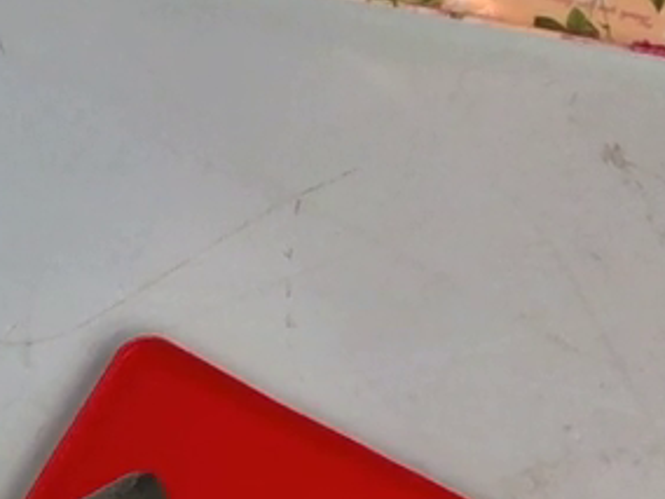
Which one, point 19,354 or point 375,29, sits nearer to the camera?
point 19,354

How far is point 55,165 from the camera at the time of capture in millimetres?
405

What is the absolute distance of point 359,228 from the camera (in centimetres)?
41.0

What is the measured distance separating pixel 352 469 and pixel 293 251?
3.48 inches

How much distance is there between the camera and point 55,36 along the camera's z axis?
419 mm

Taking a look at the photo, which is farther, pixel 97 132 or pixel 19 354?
pixel 97 132

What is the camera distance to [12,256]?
394 millimetres

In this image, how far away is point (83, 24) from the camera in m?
0.422

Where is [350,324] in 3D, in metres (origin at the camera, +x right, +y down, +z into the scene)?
(0.008, 0.030, 0.399)

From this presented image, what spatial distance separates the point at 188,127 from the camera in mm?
414

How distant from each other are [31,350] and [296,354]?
9.6 cm

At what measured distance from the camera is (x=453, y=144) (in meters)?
0.424

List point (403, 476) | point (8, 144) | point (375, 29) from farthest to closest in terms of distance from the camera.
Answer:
point (375, 29) → point (8, 144) → point (403, 476)

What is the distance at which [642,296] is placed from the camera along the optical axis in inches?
16.26

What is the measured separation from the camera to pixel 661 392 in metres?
0.402

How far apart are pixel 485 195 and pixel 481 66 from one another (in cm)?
5.7

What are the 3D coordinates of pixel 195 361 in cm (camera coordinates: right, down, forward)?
(-5.0, 4.3, 38.4)

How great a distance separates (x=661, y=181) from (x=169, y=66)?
0.209m

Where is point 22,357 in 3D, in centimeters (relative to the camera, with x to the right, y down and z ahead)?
(-11.1, 4.0, 38.4)

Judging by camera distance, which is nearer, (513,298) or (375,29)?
(513,298)

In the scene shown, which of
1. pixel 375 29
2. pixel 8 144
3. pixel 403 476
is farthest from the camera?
pixel 375 29

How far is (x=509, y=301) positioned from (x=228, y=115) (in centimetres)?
13.4

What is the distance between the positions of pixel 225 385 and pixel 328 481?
0.053 m
